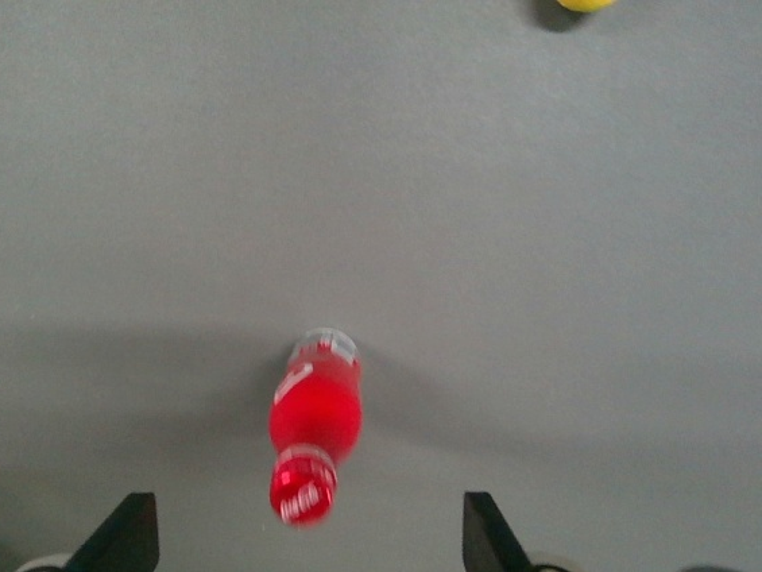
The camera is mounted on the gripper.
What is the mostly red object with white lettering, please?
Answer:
A plastic drink bottle.
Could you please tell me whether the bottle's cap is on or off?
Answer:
The cap is on.
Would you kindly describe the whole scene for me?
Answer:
A red bottle is on a plain grey surface, with soft shadows spreading to either side of it. Two dark gripper fingers reach in from the bottom edge, and part of a yellow object shows at the top edge towards the right.
What advance is still needed to bring the fingertips level with the bottle at (313,421)? Reply in plain English.
Answer:
8.7 cm more.
